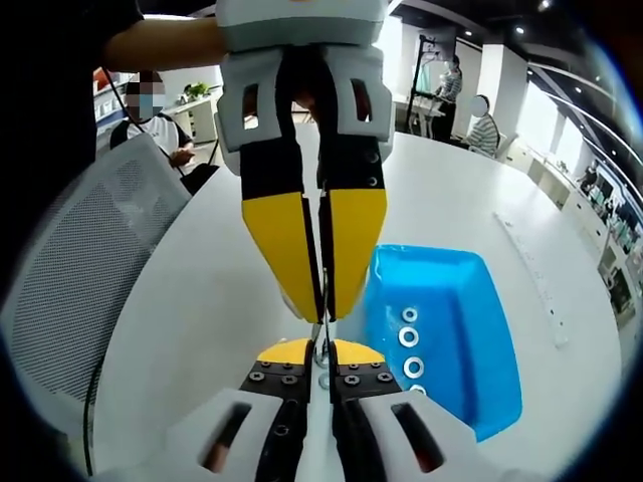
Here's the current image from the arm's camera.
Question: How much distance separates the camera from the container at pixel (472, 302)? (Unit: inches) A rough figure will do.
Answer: Roughly 7 inches.

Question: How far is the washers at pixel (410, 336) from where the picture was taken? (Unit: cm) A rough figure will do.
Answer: Roughly 17 centimetres.

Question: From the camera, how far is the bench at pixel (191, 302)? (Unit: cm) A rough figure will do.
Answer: Roughly 18 centimetres.

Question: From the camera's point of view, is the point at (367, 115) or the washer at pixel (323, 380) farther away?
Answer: The washer at pixel (323, 380).

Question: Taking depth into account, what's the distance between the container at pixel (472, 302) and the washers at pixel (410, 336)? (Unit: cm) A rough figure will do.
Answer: Roughly 7 centimetres.

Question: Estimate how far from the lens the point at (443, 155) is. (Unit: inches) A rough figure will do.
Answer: Roughly 21 inches.

